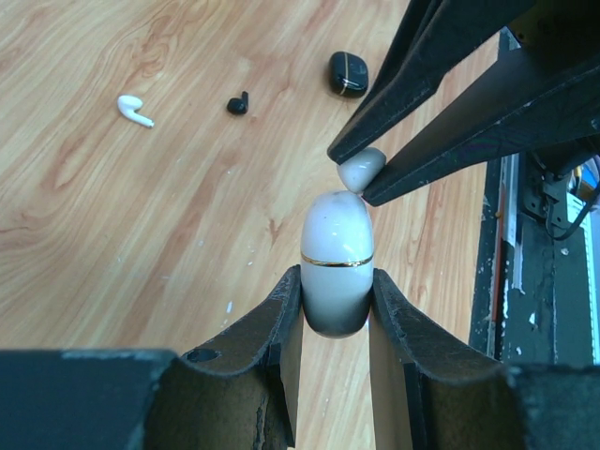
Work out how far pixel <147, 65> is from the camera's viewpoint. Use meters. Close to 0.37 m.
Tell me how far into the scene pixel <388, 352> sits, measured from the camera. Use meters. Estimated at 0.09 m.
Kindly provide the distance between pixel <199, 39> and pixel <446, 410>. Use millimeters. Just about 426 mm.
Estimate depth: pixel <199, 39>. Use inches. Looks like 16 in.
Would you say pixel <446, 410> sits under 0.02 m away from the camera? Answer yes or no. No
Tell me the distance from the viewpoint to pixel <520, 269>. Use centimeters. Roughly 41 cm from the viewpoint.
